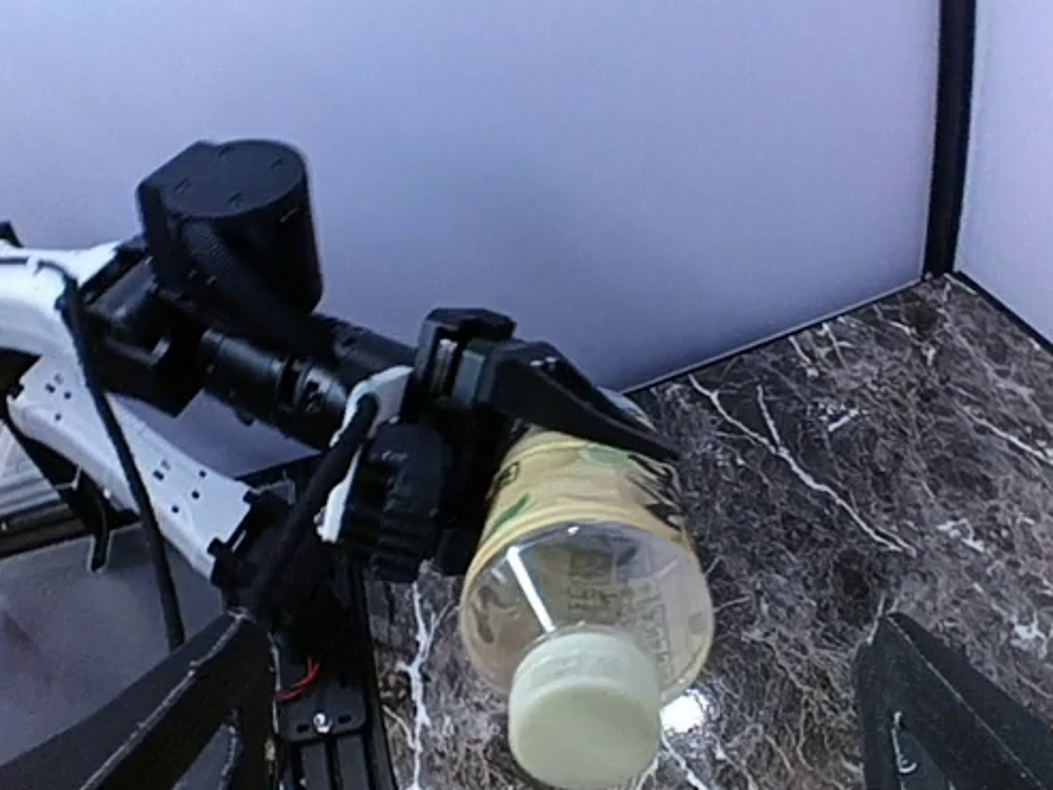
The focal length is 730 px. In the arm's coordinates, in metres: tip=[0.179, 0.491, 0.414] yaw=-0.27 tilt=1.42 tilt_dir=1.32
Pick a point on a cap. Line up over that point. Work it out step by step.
Cap: at (588, 690)
Spot straight below the gripper: (603, 763)
Error right in the image ≈ -0.002 m
Error up in the image ≈ 0.011 m
Image right, in the arm's axes = (cos(yaw), sin(yaw)) = (cos(-0.27), sin(-0.27)) = (0.964, -0.267)
Image up, in the arm's axes = (-sin(yaw), cos(yaw)) = (0.267, 0.964)
Move = error right × image right + error up × image up = -0.002 × (0.964, -0.267) + 0.011 × (0.267, 0.964) = (0.001, 0.011) m
Target = tip + move = (0.179, 0.491) + (0.001, 0.011) = (0.180, 0.502) m
Distance to move = √(0.001² + 0.011²) = 0.011 m
Lined up before the move (within 0.02 m)? 0.011 < 0.02, so yes
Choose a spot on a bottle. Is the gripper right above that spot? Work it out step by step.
Bottle: at (588, 609)
Spot straight below the gripper: (603, 763)
Error right in the image ≈ -0.003 m
Error up in the image ≈ 0.038 m
Image right, in the arm's axes = (cos(yaw), sin(yaw)) = (cos(-0.27), sin(-0.27)) = (0.964, -0.267)
Image up, in the arm's axes = (-sin(yaw), cos(yaw)) = (0.267, 0.964)
Move = error right × image right + error up × image up = -0.003 × (0.964, -0.267) + 0.038 × (0.267, 0.964) = (0.007, 0.037) m
Target = tip + move = (0.179, 0.491) + (0.007, 0.037) = (0.186, 0.528) m
Distance to move = √(0.007² + 0.037²) = 0.038 m
Lined up (within 0.02 m)? 0.038 ≥ 0.02, so no
